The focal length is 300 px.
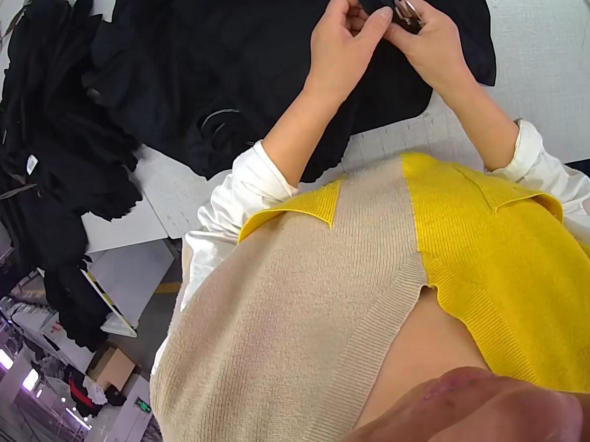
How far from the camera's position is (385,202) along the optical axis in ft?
0.834

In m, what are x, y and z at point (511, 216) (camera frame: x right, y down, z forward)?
(0.173, -0.002, 0.198)

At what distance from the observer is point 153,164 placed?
625 millimetres

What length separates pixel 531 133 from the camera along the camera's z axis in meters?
0.248

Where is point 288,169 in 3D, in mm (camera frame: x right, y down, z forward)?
(-7, -54, 311)

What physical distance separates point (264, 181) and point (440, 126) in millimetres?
309

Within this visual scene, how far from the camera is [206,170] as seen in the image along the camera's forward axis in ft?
1.533

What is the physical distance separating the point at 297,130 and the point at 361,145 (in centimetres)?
22.6

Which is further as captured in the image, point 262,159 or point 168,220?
point 168,220

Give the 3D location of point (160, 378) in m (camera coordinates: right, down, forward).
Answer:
(-0.100, 0.113, 0.181)

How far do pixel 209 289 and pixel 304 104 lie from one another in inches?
7.31

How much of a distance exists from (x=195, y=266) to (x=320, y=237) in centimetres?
13.5

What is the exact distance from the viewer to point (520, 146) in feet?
0.799

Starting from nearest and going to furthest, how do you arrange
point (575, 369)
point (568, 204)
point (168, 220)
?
point (575, 369) → point (568, 204) → point (168, 220)

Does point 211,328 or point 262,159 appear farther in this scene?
point 262,159

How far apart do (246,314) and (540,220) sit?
0.238 metres

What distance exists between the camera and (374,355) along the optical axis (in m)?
0.168

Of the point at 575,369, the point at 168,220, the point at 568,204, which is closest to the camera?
the point at 575,369

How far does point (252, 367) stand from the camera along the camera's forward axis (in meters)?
0.182

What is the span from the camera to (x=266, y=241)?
0.903 ft

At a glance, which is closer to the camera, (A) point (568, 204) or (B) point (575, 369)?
(B) point (575, 369)

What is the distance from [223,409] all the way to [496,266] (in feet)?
0.694

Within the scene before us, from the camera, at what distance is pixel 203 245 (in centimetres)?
30.4
